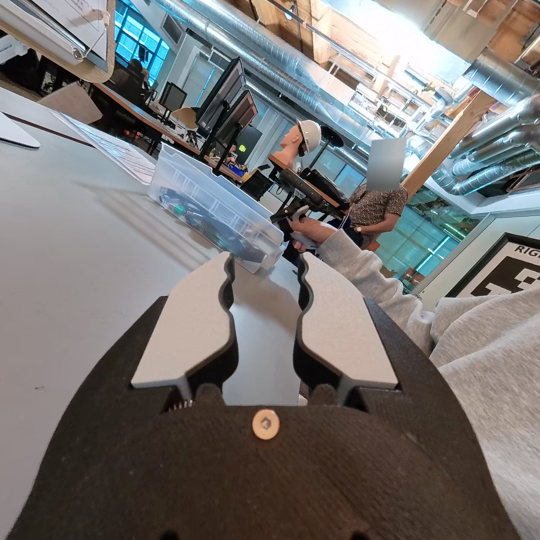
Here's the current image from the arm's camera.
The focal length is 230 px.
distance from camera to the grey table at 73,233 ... 22.8 cm.
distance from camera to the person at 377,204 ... 211.7 cm.
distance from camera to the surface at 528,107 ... 174.8 cm.
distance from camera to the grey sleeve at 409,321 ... 42.5 cm.
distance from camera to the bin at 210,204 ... 42.5 cm.
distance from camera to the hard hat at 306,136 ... 168.9 cm.
